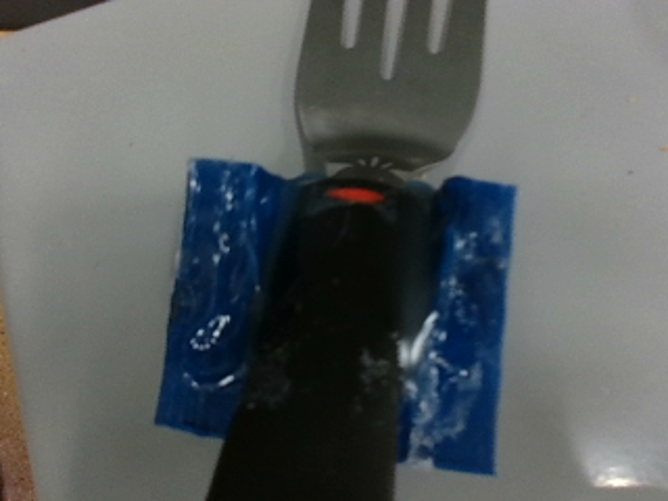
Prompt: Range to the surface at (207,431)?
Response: Looks like 0.092 m.

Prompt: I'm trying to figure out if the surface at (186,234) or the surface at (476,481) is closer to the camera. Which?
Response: The closer one is the surface at (186,234).

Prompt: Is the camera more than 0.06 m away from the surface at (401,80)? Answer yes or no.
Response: yes

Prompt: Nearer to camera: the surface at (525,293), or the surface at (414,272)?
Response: the surface at (414,272)

